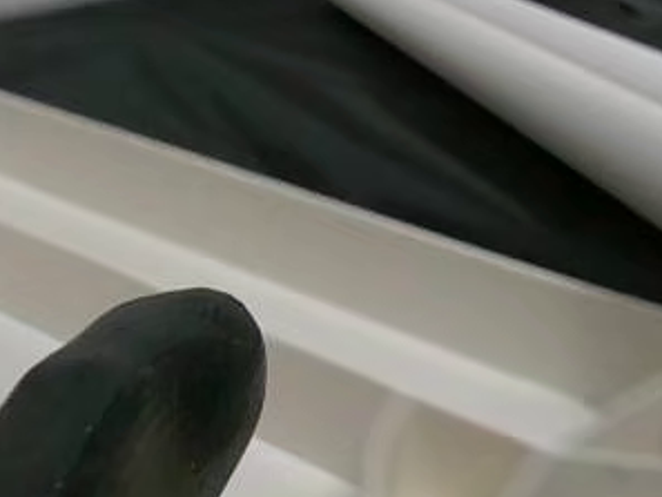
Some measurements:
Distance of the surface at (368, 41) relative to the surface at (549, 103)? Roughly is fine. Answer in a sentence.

The surface at (549, 103) and the surface at (368, 41) sit about 16 cm from each other.

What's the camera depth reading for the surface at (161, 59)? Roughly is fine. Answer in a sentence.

In this image, the depth of the surface at (161, 59) is roughly 44 cm.

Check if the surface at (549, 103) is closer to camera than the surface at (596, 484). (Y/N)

N

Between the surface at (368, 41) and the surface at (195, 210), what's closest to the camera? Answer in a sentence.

In this photo, of the surface at (368, 41) and the surface at (195, 210), the one closer to the camera is the surface at (195, 210).

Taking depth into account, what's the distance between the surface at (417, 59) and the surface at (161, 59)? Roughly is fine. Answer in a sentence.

A straight line from the surface at (417, 59) to the surface at (161, 59) would be 12 cm long.

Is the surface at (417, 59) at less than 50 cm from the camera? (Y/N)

Y

